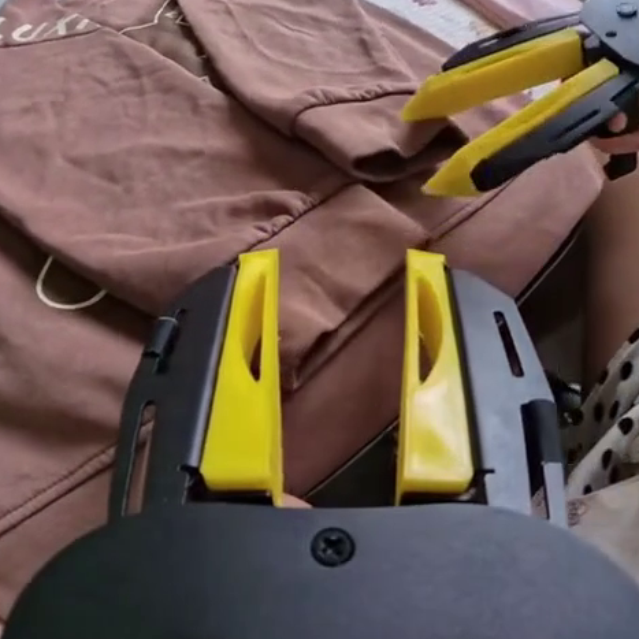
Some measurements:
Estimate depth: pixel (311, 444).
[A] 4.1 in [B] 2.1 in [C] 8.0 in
C
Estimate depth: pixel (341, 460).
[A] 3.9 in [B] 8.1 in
B
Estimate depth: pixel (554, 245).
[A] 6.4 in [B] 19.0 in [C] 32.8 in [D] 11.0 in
D
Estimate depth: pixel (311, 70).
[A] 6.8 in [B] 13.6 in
B
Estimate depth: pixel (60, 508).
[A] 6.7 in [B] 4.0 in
A
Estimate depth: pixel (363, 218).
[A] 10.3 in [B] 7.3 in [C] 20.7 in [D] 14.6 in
A
